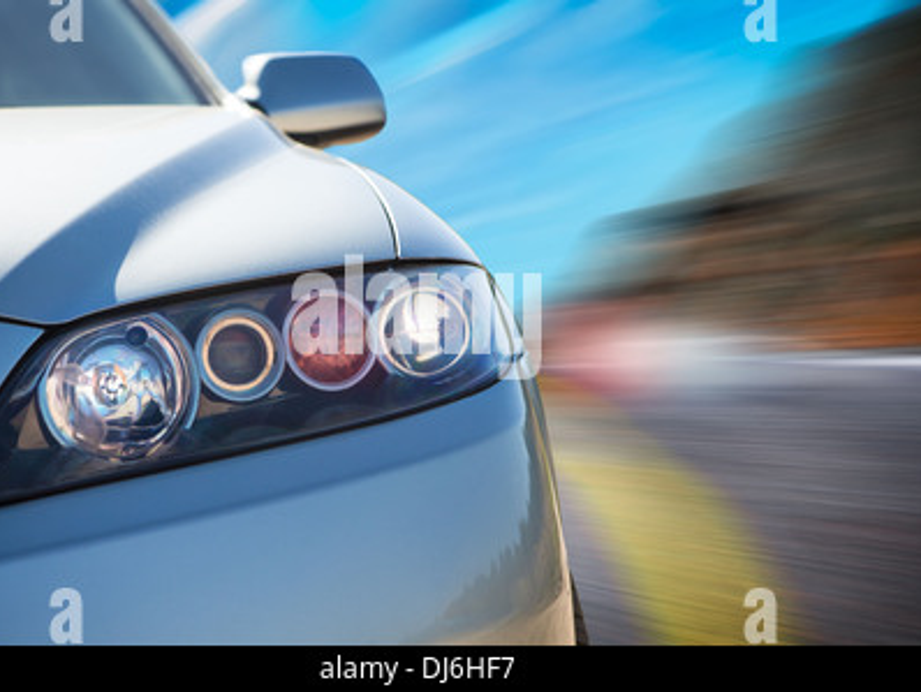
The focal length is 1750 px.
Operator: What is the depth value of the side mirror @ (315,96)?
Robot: ~7.8ft
